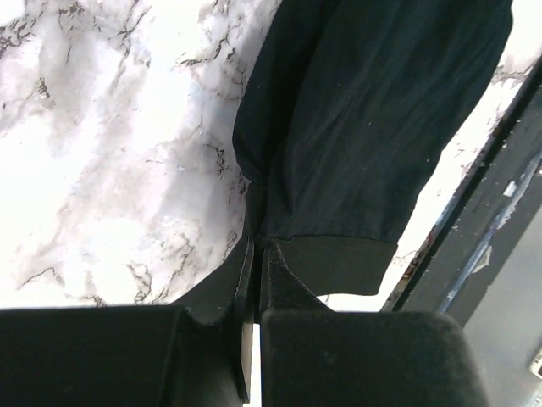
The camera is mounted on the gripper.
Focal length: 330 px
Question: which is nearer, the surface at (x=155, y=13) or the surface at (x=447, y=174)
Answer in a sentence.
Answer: Of the surface at (x=155, y=13) and the surface at (x=447, y=174), nearest the camera position is the surface at (x=155, y=13).

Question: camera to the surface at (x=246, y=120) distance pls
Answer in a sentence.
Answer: From where the picture was taken, the surface at (x=246, y=120) is about 16.0 cm away.

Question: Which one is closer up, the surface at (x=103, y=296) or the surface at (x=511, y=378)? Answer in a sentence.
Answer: Between the surface at (x=103, y=296) and the surface at (x=511, y=378), the lens is nearest to the surface at (x=103, y=296).

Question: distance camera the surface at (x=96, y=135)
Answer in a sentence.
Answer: From the viewpoint of this photo, the surface at (x=96, y=135) is 15.2 cm away.

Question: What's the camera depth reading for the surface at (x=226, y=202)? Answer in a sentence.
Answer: Judging by eye, the surface at (x=226, y=202) is 19.3 cm from the camera.

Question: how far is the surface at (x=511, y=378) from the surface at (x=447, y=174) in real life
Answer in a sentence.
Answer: A straight line from the surface at (x=447, y=174) to the surface at (x=511, y=378) would be 43.4 cm long.

